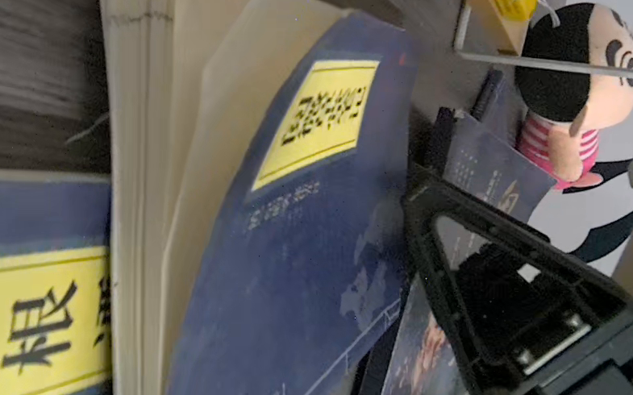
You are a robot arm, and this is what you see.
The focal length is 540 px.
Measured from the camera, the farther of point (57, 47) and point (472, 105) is point (472, 105).
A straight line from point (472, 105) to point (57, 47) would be 0.359 metres long.
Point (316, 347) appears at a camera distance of 0.208 metres.
